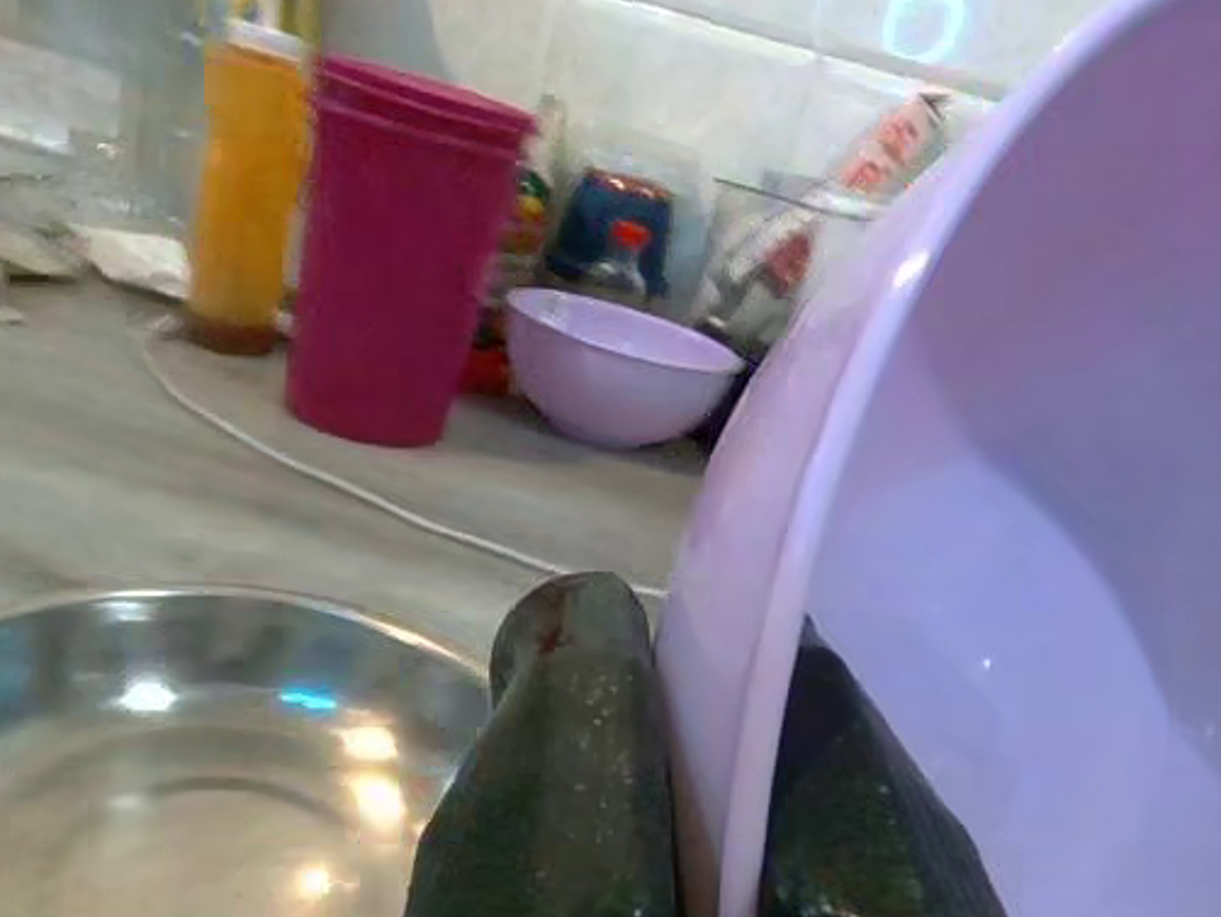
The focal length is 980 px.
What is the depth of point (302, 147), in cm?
52.9
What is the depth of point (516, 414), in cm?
59.3
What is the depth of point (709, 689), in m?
0.066
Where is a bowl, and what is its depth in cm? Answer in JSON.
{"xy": [621, 378], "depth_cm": 53.7}
